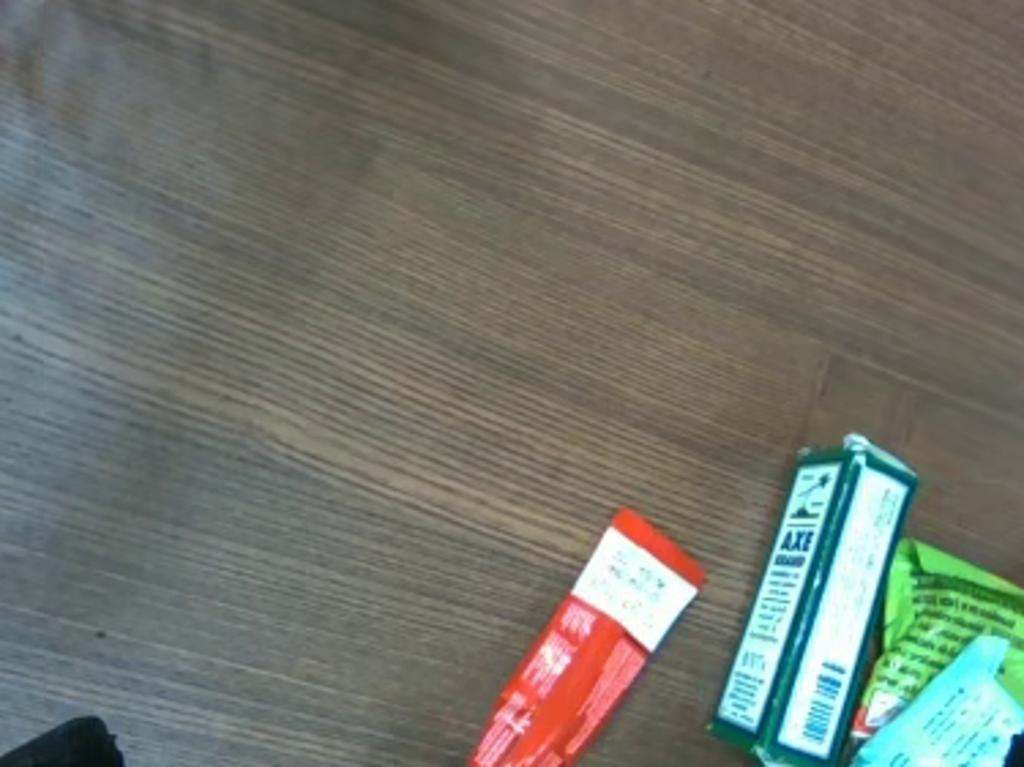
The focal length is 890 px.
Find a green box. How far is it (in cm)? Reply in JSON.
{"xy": [815, 629], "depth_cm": 25.2}
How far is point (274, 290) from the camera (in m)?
0.257
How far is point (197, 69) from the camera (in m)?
0.258
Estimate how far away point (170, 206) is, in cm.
25.2
